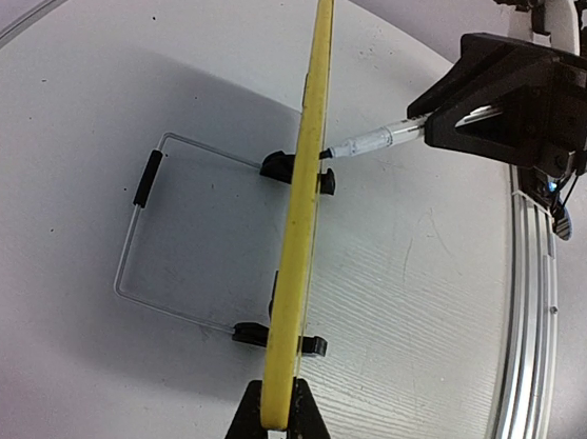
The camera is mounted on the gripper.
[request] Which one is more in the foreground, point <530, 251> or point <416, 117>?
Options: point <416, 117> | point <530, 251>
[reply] point <416, 117>
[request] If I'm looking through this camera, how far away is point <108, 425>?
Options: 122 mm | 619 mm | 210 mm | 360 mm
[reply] 210 mm
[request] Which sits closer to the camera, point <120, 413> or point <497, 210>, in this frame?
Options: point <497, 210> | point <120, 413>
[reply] point <120, 413>
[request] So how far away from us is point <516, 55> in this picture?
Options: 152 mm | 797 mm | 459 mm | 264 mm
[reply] 152 mm
